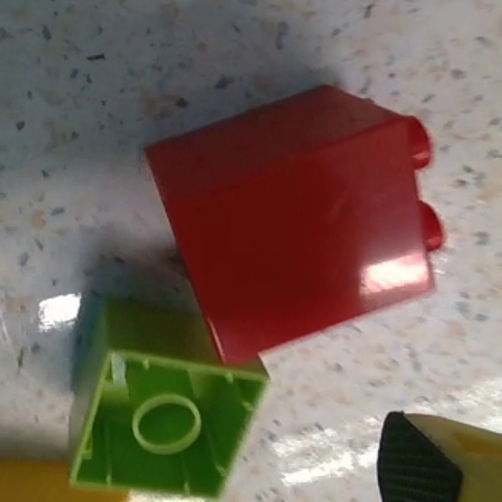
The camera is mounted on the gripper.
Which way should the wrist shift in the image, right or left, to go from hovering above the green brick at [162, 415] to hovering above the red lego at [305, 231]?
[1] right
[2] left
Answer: 1
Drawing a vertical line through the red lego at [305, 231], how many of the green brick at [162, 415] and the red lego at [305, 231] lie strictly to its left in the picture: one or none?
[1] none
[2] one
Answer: 2
